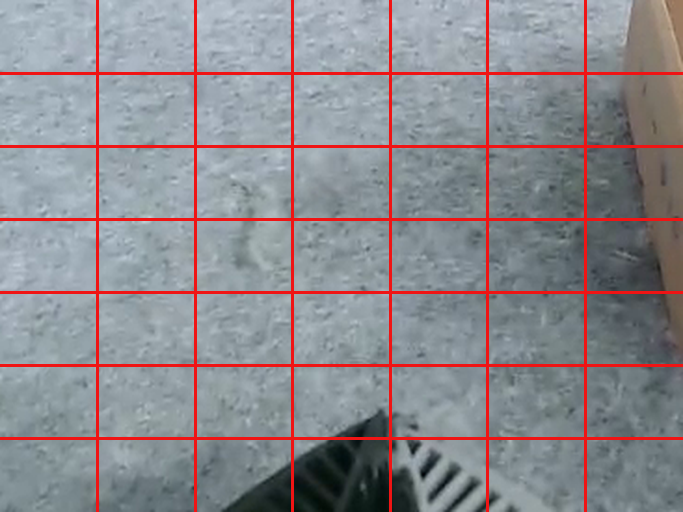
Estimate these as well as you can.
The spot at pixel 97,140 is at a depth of 0.346 meters.
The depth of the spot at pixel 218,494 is 0.222 meters.
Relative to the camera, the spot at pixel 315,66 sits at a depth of 0.370 meters.
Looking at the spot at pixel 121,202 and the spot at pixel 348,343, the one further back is the spot at pixel 121,202.
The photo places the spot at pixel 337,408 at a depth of 0.236 meters.
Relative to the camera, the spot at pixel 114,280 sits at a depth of 0.287 meters.
